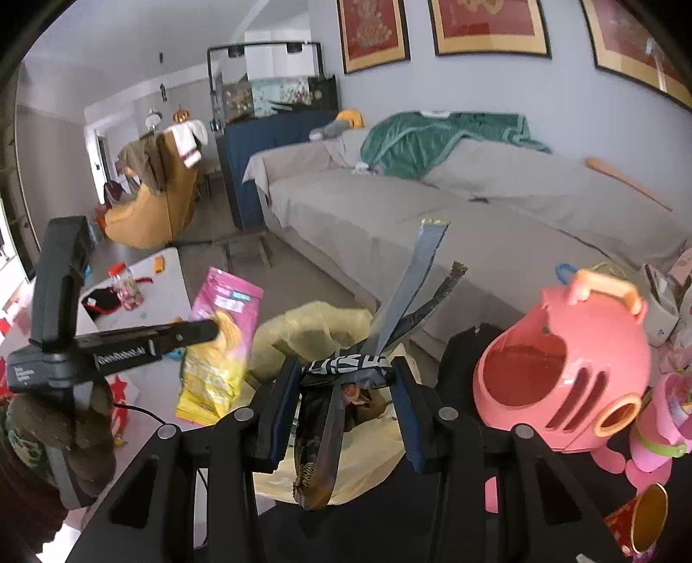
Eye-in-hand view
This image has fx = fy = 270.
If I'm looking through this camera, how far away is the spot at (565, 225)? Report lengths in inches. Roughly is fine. The camera is 29 in from the spot at (565, 225).
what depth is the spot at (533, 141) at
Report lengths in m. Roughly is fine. Roughly 0.82 m.
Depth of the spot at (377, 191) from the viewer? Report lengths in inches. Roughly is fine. Somewhere near 46 in.
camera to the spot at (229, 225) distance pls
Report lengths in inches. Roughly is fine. 87 in or so.
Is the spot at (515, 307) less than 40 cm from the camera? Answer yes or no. no
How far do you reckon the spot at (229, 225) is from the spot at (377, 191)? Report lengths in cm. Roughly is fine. Around 161 cm.
